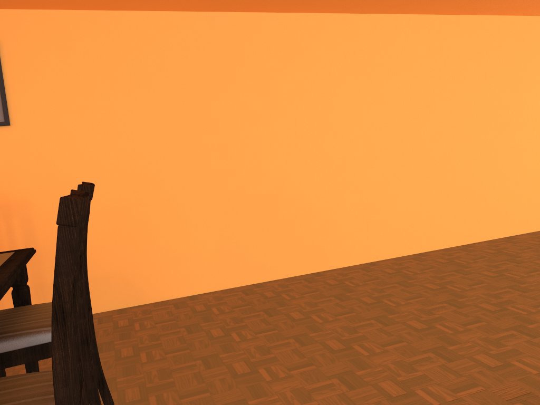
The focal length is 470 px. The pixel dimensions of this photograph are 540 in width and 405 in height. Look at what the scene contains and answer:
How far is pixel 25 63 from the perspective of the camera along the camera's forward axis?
2.52 metres

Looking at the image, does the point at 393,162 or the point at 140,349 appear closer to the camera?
the point at 140,349

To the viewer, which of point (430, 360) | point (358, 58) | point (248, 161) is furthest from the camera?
point (358, 58)

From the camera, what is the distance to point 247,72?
293 centimetres

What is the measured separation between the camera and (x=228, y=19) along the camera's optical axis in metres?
2.87

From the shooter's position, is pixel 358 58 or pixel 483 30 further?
pixel 483 30

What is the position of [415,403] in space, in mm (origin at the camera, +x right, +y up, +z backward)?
(470, -646, -1506)

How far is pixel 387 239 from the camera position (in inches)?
132

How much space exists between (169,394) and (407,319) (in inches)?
45.2

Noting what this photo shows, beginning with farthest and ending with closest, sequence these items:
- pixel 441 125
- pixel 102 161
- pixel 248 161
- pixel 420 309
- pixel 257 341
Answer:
pixel 441 125, pixel 248 161, pixel 102 161, pixel 420 309, pixel 257 341

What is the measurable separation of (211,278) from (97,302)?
26.9 inches

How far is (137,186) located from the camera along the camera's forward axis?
9.05 ft

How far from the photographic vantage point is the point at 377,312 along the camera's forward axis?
7.65 ft

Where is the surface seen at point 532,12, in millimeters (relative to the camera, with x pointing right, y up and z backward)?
(2007, 1447, -3570)

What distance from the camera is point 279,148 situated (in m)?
3.04

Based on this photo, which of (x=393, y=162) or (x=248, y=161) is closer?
(x=248, y=161)

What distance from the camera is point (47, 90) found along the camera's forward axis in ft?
8.40

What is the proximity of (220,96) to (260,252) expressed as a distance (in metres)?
1.02

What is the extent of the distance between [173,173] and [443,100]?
2043mm

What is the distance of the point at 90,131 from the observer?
2650 millimetres

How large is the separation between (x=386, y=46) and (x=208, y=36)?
4.13ft

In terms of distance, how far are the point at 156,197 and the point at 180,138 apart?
38cm

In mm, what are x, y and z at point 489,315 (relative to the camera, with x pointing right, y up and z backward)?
(1017, -525, -2170)
